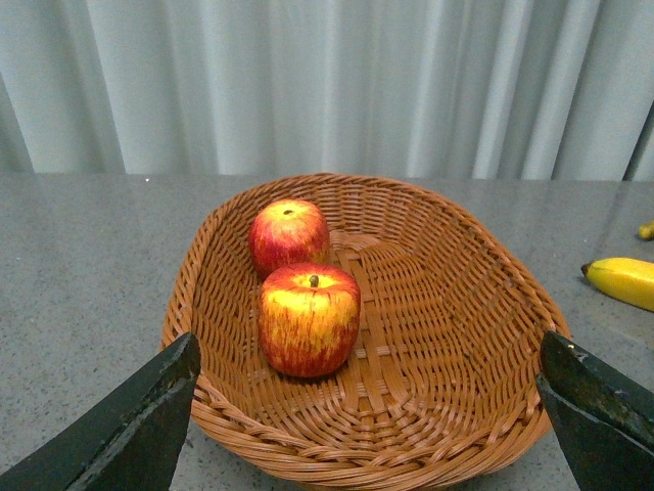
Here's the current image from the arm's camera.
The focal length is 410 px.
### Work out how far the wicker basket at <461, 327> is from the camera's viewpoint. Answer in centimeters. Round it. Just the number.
31

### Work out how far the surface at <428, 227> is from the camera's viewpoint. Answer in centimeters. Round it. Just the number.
40

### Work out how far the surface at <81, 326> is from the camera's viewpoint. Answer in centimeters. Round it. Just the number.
33

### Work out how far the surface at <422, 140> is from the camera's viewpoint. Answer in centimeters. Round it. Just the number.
64

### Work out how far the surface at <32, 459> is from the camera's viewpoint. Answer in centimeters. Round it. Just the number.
6

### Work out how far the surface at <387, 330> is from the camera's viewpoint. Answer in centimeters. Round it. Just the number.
31

